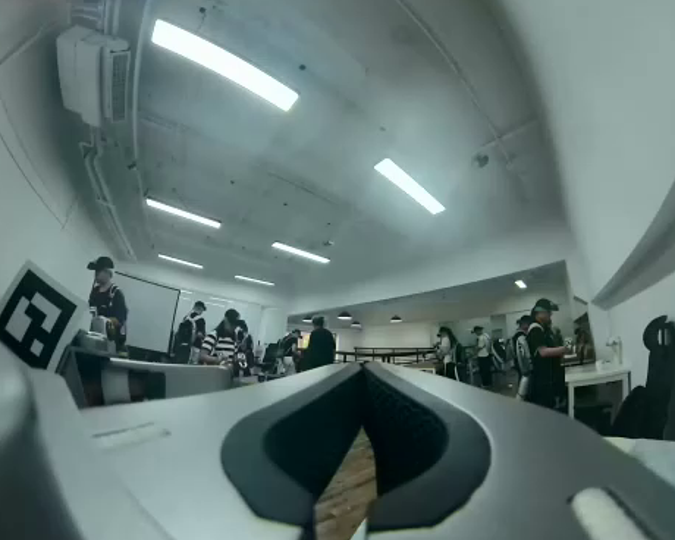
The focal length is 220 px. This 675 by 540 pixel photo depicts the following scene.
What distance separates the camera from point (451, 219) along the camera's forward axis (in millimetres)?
3474

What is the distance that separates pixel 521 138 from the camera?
162.5 cm

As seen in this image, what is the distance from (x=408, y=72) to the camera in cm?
146.7

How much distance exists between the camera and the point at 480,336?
4532 millimetres

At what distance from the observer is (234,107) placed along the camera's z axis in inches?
81.55

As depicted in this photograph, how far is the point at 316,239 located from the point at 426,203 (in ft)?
9.989

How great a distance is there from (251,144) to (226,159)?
1.947 ft

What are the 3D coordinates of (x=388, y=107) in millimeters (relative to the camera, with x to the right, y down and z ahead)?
(476, -1634, 1870)

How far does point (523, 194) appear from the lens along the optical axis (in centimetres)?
240.4

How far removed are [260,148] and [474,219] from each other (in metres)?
3.526

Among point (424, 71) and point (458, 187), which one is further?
point (458, 187)

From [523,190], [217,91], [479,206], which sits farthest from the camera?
[479,206]

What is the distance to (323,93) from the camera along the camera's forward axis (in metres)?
1.831

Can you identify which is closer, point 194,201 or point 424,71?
point 424,71

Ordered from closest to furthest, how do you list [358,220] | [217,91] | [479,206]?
1. [217,91]
2. [479,206]
3. [358,220]

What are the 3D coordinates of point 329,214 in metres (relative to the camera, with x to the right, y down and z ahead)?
(-0.159, -1.017, 4.035)

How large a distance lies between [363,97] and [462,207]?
2305 mm

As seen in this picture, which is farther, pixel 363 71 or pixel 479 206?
pixel 479 206

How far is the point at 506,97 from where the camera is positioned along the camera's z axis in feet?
4.290

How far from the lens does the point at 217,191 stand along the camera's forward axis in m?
3.720

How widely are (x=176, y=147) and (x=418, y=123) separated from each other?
3354 mm

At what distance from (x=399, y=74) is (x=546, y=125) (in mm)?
1396

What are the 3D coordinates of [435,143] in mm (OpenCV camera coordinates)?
(1087, -1448, 2139)
